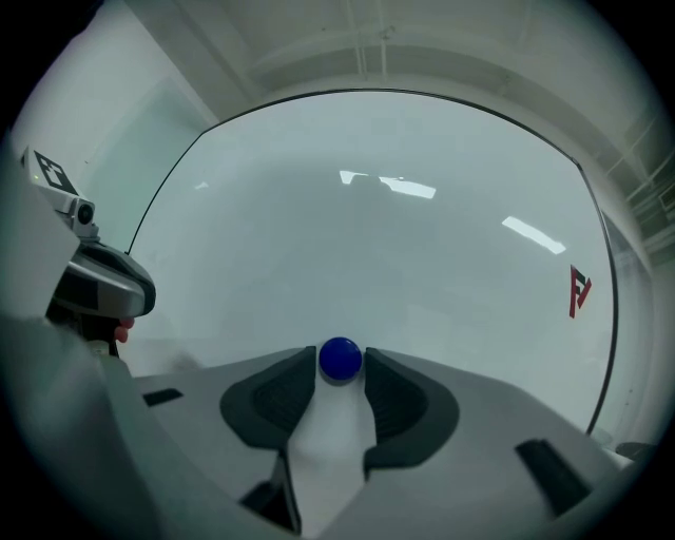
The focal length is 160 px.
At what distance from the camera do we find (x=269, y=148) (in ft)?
0.688

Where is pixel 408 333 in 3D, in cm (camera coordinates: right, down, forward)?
(5.3, 5.0, 11.0)

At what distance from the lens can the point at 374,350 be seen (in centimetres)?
9.8

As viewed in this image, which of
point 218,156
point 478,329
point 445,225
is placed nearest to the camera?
point 478,329

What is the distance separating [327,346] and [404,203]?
0.135 metres

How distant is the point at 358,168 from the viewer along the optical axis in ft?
0.507

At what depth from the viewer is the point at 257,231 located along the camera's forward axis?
0.158 metres

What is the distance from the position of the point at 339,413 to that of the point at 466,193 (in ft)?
0.737

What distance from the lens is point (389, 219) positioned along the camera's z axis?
0.130 meters

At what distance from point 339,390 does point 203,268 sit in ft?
0.669

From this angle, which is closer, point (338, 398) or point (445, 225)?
point (338, 398)

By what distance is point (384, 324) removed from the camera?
0.113m

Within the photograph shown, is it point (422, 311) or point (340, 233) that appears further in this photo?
point (340, 233)

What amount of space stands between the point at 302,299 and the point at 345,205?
0.093m

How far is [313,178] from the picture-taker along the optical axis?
16.3 centimetres

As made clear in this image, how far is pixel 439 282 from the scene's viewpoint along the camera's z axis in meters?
0.107

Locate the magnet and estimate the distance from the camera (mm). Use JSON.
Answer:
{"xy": [340, 358], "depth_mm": 101}

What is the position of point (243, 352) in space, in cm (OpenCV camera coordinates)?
(-8.6, 7.6, 12.2)
